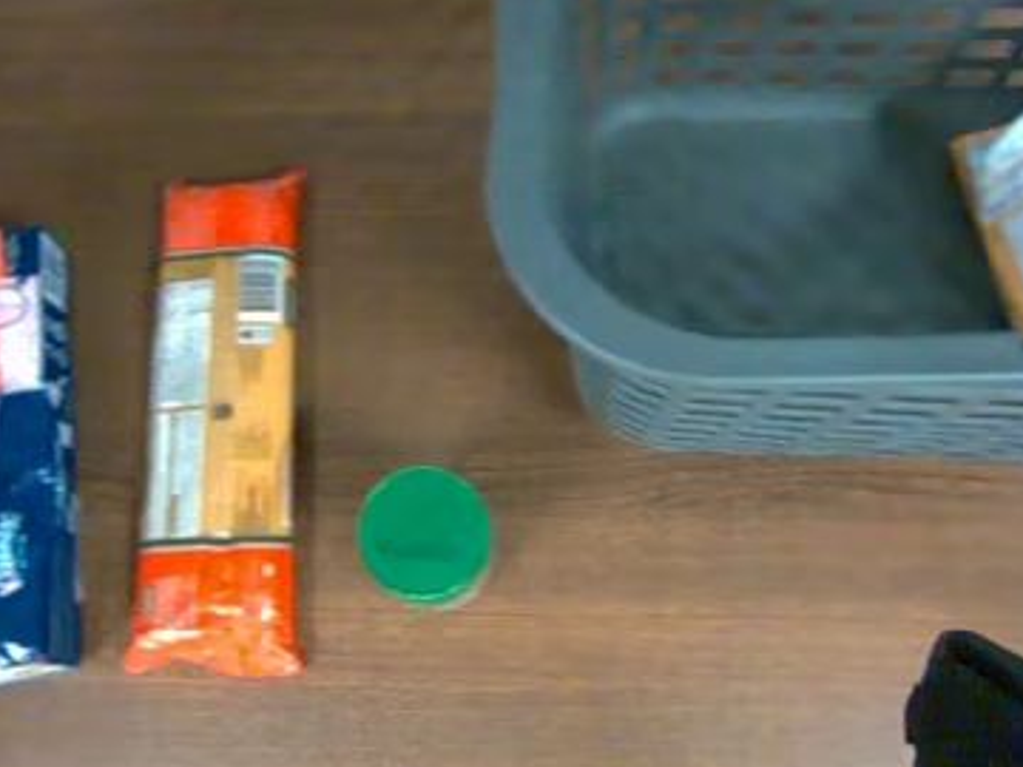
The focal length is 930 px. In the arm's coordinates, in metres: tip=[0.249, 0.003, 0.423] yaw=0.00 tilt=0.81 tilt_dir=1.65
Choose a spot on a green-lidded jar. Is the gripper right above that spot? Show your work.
Green-lidded jar: pixel (427, 529)
Going straight down, the gripper lands at: (501, 705)
Offset right in the picture ≈ -0.034 m
Offset up in the picture ≈ 0.080 m
Picture right, in the arm's axes = (cos(yaw), sin(yaw)) = (cos(0.00), sin(0.00)) = (1.000, 0.000)
Picture up, in the arm's axes = (-sin(yaw), cos(yaw)) = (0.000, 1.000)
Move = offset right * picture right + offset up * picture up = -0.034 * (1.000, 0.000) + 0.080 * (0.000, 1.000) = (-0.034, 0.080) m
New position = tip + move = (0.249, 0.003) + (-0.034, 0.080) = (0.215, 0.083) m
Length of the move = sqrt((-0.034)^2 + 0.080^2) = 0.087 m
Lined up (within 0.02 m)? 0.087 >= 0.02, so no
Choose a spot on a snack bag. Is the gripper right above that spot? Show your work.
Snack bag: pixel (211, 566)
Going straight down, the gripper lands at: (501, 705)
Offset right in the picture ≈ -0.159 m
Offset up in the picture ≈ 0.070 m
Picture right, in the arm's axes = (cos(yaw), sin(yaw)) = (cos(0.00), sin(0.00)) = (1.000, 0.000)
Picture up, in the arm's axes = (-sin(yaw), cos(yaw)) = (0.000, 1.000)
Move = offset right * picture right + offset up * picture up = -0.159 * (1.000, 0.000) + 0.070 * (0.000, 1.000) = (-0.159, 0.070) m
New position = tip + move = (0.249, 0.003) + (-0.159, 0.070) = (0.090, 0.073) m
Length of the move = sqrt((-0.159)^2 + 0.070^2) = 0.174 m
Lined up (within 0.02 m)? 0.174 >= 0.02, so no
